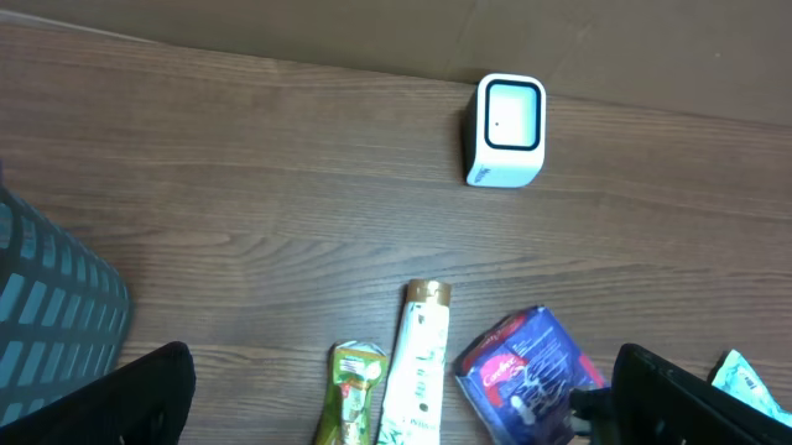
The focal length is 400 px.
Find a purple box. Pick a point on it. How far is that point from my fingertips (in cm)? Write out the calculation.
Where the fingertips would meet: at (395, 366), depth: about 9.5 cm
Purple box: at (524, 364), depth: about 40.9 cm
Forward = object depth - fingertip depth = 40.9 - 9.5 = 31.4 cm
Right of the fingertips: about 12.8 cm
Down from the fingertips: about 10.9 cm
Total distance = sqrt(forward^2 + right^2 + down^2) = sqrt(31.4^2 + 12.8^2 + 10.9^2) = 35.6 cm
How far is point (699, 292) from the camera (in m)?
0.546
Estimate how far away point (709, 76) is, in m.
0.565
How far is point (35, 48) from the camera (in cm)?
49.8
